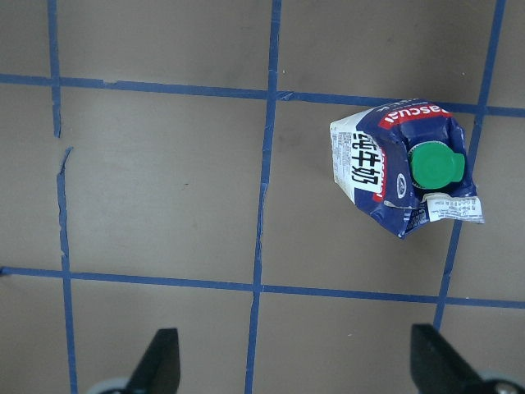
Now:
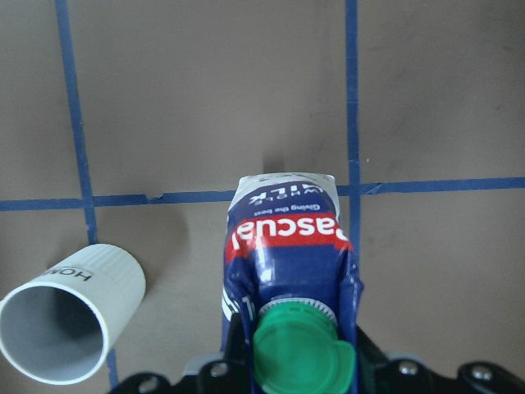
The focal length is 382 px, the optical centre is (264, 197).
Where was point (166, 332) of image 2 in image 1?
[111, 200]
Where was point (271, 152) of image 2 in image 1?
[208, 55]
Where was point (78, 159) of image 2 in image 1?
[50, 44]
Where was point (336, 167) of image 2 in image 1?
[259, 74]
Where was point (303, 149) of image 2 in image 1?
[234, 56]
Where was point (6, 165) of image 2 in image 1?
out of view
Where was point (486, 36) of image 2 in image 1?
out of view
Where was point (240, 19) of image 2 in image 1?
out of view
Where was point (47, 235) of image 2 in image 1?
[20, 106]
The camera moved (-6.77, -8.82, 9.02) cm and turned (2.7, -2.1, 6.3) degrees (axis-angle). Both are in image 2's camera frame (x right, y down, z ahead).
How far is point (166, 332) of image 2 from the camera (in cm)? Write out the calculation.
Same point in image 1: (111, 200)
Lens distortion: small
Without the rotation = (111, 200) rotated by (-2.7, 2.1, -6.3) degrees = (129, 234)
Shift in y = 234 - 332 = -98 px
Pixels from centre = 234 - 197 = 37 px
Depth = (focal length * move down - pixels from centre * move ahead) / shift = (382 * (-8.82) - 37 * 9.02) / (-98) = (-3369.24 - 333.74) / (-98) = -3702.98 / (-98) = 37.8 cm
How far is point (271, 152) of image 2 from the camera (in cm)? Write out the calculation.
Same point in image 1: (208, 55)
Lens distortion: small
Without the rotation = (208, 55) rotated by (-2.7, 2.1, -6.3) degrees = (209, 82)
Shift in y = 82 - 152 = -70 px
Pixels from centre = 82 - 197 = -115 px
Depth = (focal length * move down - pixels from centre * move ahead) / shift = (382 * (-8.82) - (-115) * 9.02) / (-70) = (-3369.24 - (-1037.3)) / (-70) = -2331.94 / (-70) = 33.3 cm
